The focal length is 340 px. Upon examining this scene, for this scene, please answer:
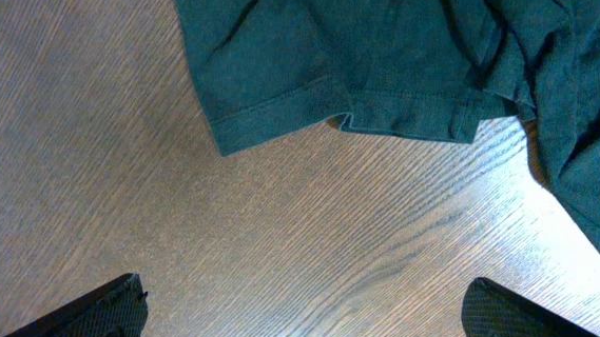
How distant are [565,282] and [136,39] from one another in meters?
0.316

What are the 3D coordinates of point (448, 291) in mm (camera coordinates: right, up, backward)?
(100, -82, -227)

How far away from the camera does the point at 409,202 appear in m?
0.218

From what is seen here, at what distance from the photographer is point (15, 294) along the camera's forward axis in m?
0.277

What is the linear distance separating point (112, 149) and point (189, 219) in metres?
0.072

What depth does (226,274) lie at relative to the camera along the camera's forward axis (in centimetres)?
24.6

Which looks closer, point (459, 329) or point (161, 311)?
point (459, 329)

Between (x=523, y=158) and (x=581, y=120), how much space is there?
35mm

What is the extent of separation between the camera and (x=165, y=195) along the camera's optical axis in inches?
9.41

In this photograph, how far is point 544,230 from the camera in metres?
0.210

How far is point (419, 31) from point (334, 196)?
0.110 m

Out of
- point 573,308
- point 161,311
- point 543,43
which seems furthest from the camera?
point 161,311

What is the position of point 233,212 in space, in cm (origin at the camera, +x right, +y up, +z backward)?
(-4.5, -3.0, -23.5)

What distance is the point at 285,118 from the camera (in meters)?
0.212

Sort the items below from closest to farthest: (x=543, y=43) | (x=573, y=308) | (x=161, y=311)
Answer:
(x=543, y=43) → (x=573, y=308) → (x=161, y=311)

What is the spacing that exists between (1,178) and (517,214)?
0.361m

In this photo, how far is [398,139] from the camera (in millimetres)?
210

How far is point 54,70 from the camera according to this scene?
23.0cm

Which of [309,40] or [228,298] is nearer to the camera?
[309,40]

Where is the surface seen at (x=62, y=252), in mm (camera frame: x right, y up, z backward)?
(-181, -64, -261)

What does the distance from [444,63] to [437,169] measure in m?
0.063

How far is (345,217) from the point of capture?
22.5 centimetres
